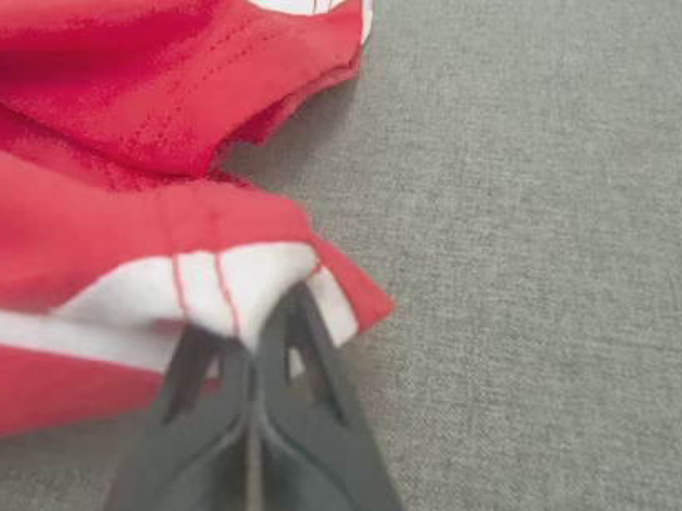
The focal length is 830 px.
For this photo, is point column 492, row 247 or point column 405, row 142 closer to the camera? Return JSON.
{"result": "point column 492, row 247"}
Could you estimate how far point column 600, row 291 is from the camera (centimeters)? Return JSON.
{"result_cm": 18.4}
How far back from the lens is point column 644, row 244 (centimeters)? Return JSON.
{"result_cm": 19.5}
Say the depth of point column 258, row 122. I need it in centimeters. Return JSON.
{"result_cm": 19.8}
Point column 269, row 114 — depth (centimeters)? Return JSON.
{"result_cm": 19.6}
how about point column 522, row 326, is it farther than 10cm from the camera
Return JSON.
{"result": true}
